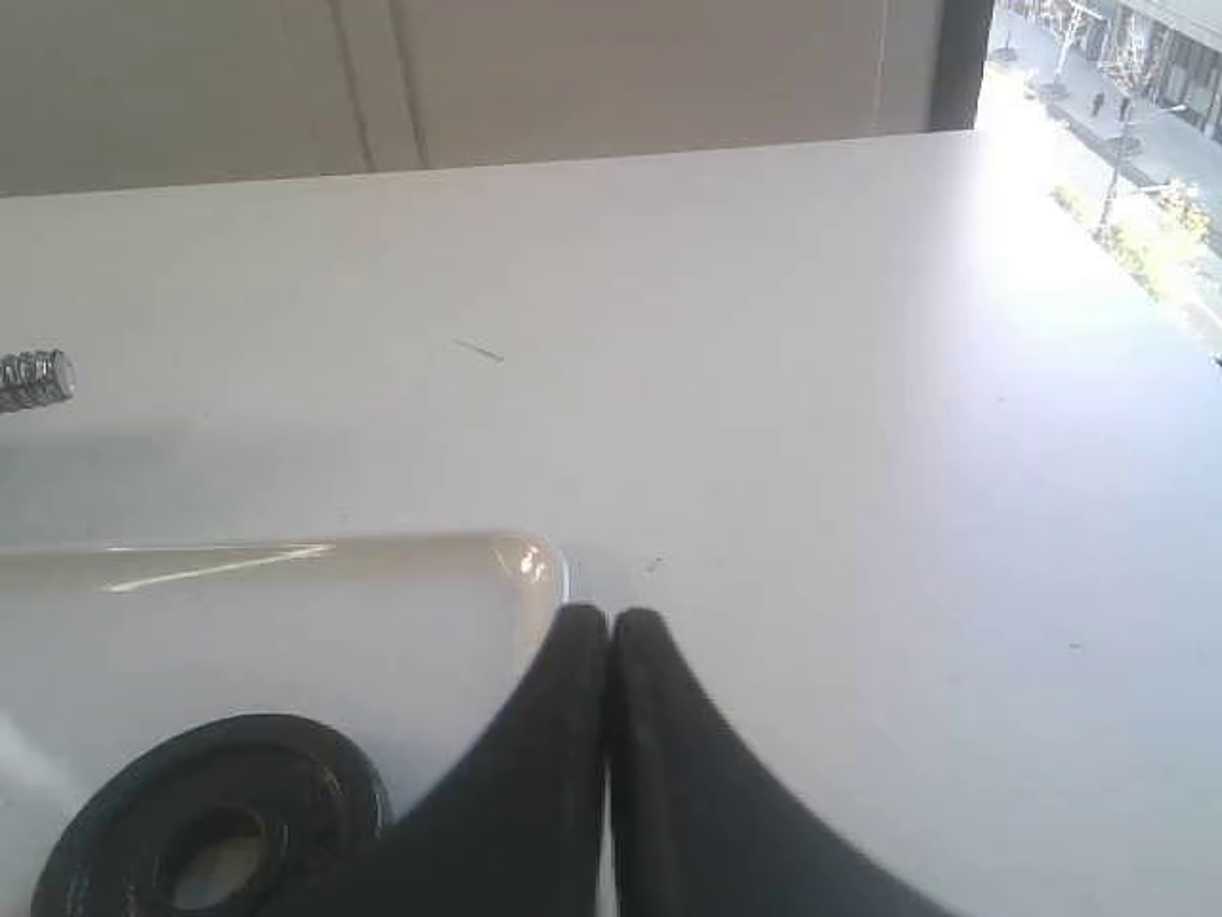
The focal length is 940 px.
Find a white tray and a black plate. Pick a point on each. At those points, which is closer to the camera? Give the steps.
White tray: at (287, 574), depth ≈ 37.3 cm
Black plate: at (201, 828), depth ≈ 27.2 cm
Compare the depths: 27.2 < 37.3
Closer: black plate
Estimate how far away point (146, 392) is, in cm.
50.2
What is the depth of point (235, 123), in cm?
79.5
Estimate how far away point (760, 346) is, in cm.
47.7
